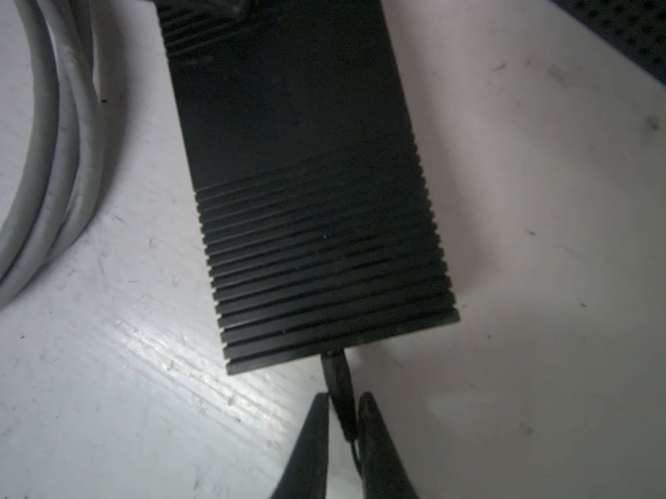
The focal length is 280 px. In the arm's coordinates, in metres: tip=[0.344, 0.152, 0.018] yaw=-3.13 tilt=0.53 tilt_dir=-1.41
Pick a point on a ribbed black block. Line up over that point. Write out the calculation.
Ribbed black block: pixel (324, 251)
Spot straight below the gripper: (341, 406)
Gap right in the picture ≈ -0.002 m
Gap up in the picture ≈ 0.048 m
Picture right, in the arm's axes = (cos(yaw), sin(yaw)) = (cos(-3.13), sin(-3.13)) = (-1.000, -0.012)
Picture up, in the arm's axes = (-sin(yaw), cos(yaw)) = (0.012, -1.000)
Move = gap right * picture right + gap up * picture up = -0.002 * (-1.000, -0.012) + 0.048 * (0.012, -1.000) = (0.003, -0.048) m
Goal = tip + move = (0.344, 0.152) + (0.003, -0.048) = (0.347, 0.104) m
Length of the move = sqrt(0.003^2 + (-0.048)^2) = 0.048 m
Already lined up (within 0.02 m)? 0.048 >= 0.02, so no
